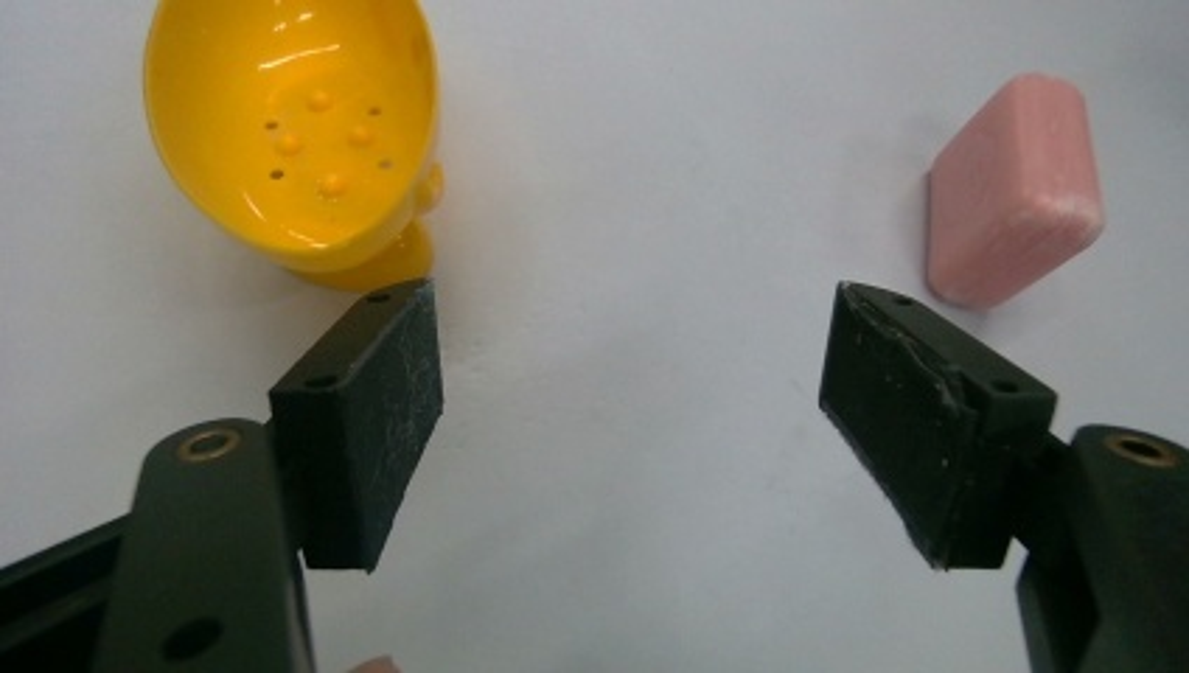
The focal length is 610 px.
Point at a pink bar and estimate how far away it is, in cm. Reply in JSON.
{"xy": [1013, 178], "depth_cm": 19.9}
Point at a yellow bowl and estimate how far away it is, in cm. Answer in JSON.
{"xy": [290, 82], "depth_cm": 19.7}
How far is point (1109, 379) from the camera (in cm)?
22.4
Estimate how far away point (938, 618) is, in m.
0.174
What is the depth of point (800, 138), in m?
0.260
